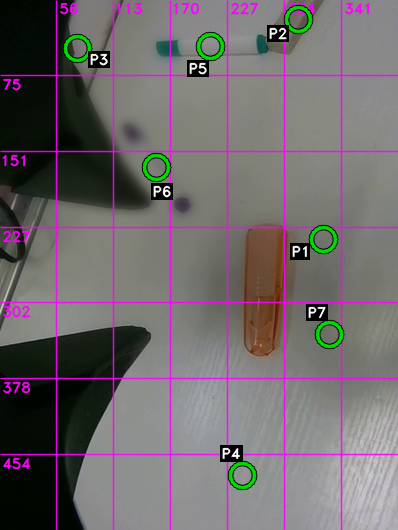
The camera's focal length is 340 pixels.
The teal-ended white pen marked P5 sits twelve inches from the camera.
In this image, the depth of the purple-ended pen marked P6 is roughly twelve inches.
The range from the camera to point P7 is eight inches.
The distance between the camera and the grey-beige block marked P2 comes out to ten inches.
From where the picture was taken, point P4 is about eight inches away.
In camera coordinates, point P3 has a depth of seventeen inches.
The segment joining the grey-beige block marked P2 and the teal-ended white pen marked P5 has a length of three inches.
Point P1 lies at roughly nine inches from the camera.
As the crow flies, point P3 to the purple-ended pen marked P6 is ten inches.
